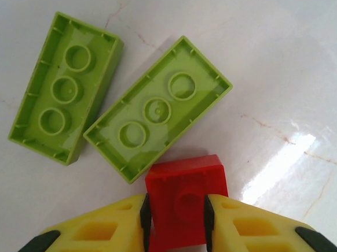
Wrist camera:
How much should the hand move up or down, in its own frame, to line up with the red brick @ [188, 182], in millimetres? Leave out the unit. Count down as positive.
-8
How far ahead of the fingertips is the red brick @ [188, 182], measured along the gripper's pointing direction, in millimetres? Leave out the unit.
5
